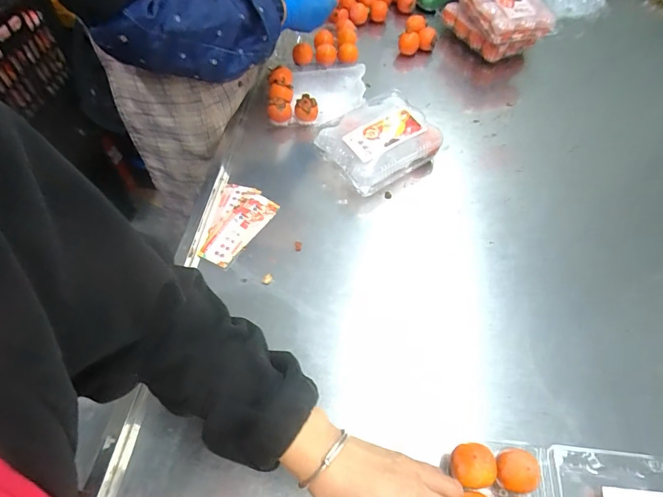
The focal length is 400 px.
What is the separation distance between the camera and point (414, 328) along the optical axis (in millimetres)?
559

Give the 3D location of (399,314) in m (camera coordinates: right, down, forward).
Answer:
(0.095, 0.092, 0.567)

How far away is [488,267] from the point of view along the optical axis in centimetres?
60.3

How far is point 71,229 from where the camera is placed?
258 millimetres

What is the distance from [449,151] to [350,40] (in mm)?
318

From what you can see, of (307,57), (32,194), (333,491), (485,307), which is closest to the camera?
(32,194)

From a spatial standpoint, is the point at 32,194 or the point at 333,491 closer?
the point at 32,194

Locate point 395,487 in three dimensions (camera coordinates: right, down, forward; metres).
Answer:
(0.054, 0.202, 0.343)

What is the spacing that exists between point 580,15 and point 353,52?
66.1 cm

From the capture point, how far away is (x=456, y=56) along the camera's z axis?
3.037ft

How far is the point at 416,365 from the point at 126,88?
1.923 ft

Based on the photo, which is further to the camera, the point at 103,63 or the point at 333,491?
the point at 103,63

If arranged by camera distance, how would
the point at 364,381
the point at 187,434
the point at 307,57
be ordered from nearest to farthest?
1. the point at 187,434
2. the point at 364,381
3. the point at 307,57

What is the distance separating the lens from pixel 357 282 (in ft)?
1.911

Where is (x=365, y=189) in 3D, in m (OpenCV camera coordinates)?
(0.053, -0.093, 0.636)

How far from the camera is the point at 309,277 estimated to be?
0.581 m

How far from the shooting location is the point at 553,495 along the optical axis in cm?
44.0

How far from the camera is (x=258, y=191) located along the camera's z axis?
65.8 cm

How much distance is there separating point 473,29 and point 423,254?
1.907 ft

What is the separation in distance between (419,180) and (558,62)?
755 millimetres

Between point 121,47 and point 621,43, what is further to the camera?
point 621,43

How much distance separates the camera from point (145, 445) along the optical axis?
18.18 inches

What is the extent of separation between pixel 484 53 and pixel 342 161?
1.555 ft
